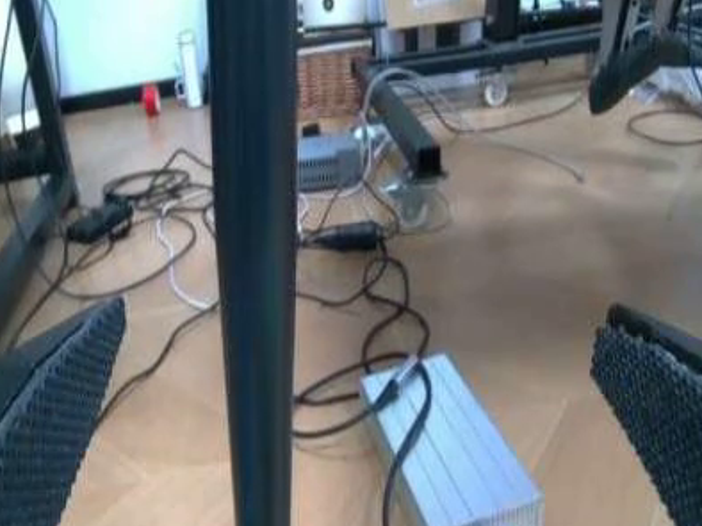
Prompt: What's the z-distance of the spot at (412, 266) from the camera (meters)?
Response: 1.160 meters.

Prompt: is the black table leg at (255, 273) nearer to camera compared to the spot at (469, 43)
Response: Yep.

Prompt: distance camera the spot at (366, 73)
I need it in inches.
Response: 69.7 inches.

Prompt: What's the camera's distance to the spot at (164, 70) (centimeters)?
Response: 248.2 centimeters.

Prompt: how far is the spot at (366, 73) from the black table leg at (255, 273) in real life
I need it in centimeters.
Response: 152.6 centimeters.

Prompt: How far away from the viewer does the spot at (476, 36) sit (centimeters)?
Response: 208.0 centimeters.

